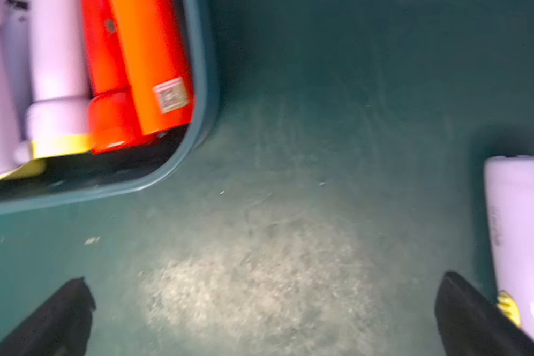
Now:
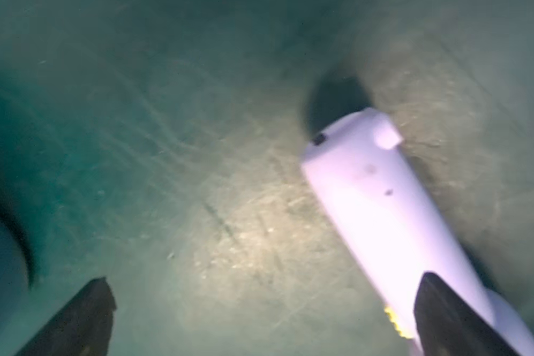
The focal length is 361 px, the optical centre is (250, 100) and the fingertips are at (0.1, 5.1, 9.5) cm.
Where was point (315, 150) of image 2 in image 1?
[507, 159]
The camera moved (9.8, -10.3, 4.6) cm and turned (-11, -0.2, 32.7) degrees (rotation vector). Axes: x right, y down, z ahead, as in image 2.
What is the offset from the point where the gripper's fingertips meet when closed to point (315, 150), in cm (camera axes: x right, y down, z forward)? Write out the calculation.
Match in image 1: (507, 159)
Lens distortion: small
Without the rotation = (507, 159) rotated by (11, 0.2, -32.7) degrees = (487, -59)
Disparity in y = -59 - 150 = -209 px
Pixels from centre = -59 - 100 = -159 px
Depth = (focal length * move down - pixels from centre * move ahead) / disparity = (361 * (-10.3) - (-159) * 4.6) / (-209) = (-3718.3 - (-731.4)) / (-209) = -2986.9 / (-209) = 14.3 cm
Right of the camera = (x - centre x) * depth / focal length = (315 - 250) * 14.3 / 361 = 2.6 cm
Down from the camera = (y - centre y) * depth / focal length = (150 - 100) * 14.3 / 361 = 2.0 cm
From the fingertips = (right, down, depth) - fingertips = (2.6, 2.0, 14.3) - (0.1, 5.1, 9.5) = (2.5, -3.1, 4.8) cm
Would the fingertips close on that exact spot? no
